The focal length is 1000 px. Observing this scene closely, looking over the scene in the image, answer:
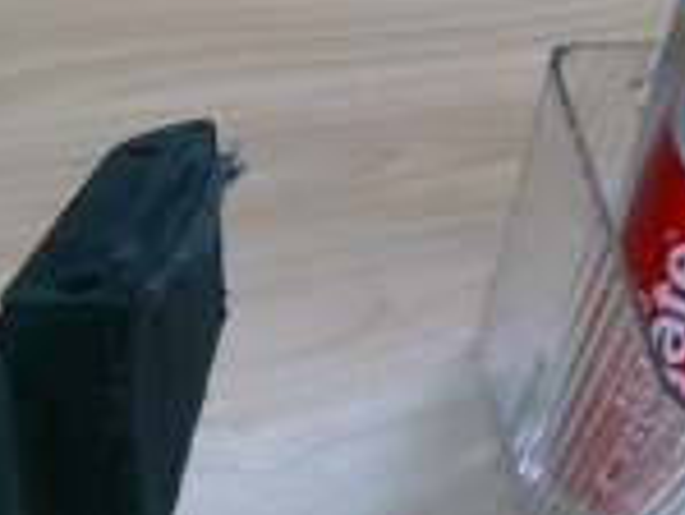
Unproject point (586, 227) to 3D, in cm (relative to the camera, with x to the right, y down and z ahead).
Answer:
(5.2, -0.7, 21.2)

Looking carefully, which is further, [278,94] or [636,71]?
[278,94]

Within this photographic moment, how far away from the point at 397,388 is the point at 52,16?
200mm

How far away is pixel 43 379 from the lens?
0.073m

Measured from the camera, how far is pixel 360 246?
33.3cm

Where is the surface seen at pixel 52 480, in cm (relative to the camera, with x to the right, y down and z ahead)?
(-2.1, 1.6, 7.6)

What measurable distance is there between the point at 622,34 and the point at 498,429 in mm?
204

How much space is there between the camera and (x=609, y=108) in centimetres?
23.5

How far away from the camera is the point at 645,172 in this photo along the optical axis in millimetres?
213

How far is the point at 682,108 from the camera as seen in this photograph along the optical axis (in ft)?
0.652

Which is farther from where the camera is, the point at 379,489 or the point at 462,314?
the point at 462,314

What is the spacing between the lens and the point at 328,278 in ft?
1.065

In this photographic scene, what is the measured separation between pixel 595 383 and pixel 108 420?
161mm

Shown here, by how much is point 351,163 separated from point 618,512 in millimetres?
164

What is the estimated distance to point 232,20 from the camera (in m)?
0.393

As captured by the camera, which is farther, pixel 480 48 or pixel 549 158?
pixel 480 48

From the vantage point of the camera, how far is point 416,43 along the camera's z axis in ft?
1.302
